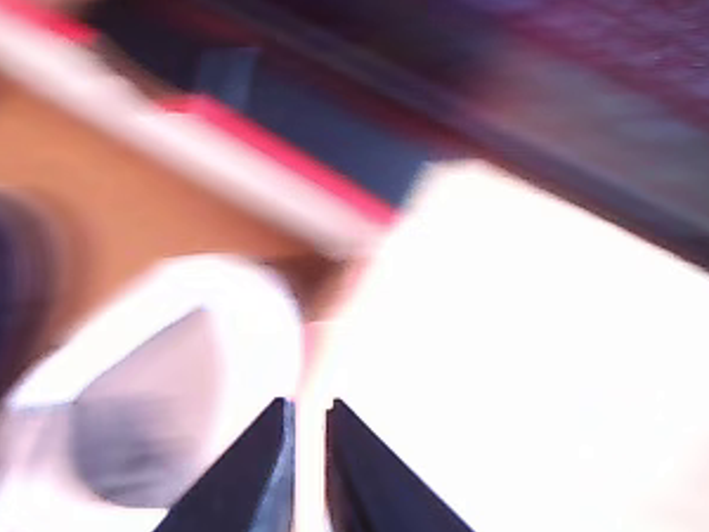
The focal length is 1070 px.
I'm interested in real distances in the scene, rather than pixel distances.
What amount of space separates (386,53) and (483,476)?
188 millimetres

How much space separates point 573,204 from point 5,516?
0.203 m

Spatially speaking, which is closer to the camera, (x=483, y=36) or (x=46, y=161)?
(x=483, y=36)

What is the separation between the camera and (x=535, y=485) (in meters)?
0.438

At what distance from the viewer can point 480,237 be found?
467 millimetres

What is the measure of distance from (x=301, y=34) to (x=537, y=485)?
20.8 cm

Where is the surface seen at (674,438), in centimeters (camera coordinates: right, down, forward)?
(12.8, 6.9, 44.7)

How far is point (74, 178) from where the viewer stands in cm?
44.2

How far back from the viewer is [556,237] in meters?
0.469

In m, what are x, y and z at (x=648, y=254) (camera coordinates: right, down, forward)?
(0.126, -0.006, 0.470)

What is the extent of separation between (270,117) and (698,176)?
13.7cm

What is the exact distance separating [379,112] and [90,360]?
0.416 ft

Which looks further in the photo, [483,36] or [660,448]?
[660,448]

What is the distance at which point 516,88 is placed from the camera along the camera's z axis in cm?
31.6

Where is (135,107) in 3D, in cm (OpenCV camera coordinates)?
(-7.4, -5.3, 35.6)

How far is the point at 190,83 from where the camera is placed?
36.1cm

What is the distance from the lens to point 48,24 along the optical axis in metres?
0.361

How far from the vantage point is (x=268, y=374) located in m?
0.355

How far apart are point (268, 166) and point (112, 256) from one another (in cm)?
12.0

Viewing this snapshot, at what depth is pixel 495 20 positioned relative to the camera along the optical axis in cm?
29.4
